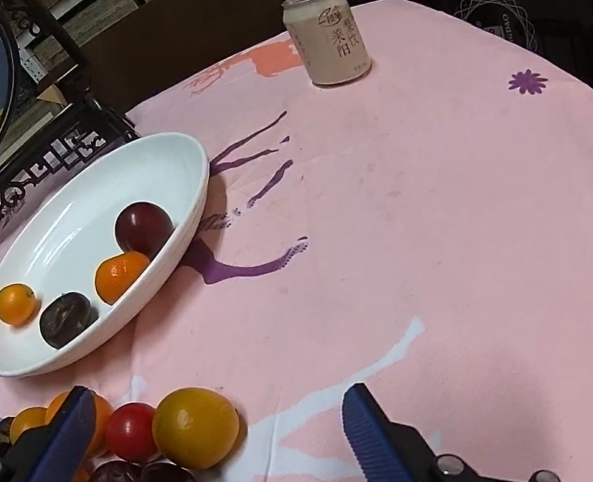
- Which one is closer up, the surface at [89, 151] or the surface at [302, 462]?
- The surface at [302, 462].
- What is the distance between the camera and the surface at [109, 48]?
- About 95.2 cm.
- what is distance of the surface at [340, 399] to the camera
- About 14.9 cm.
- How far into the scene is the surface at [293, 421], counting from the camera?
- About 14.8 cm.
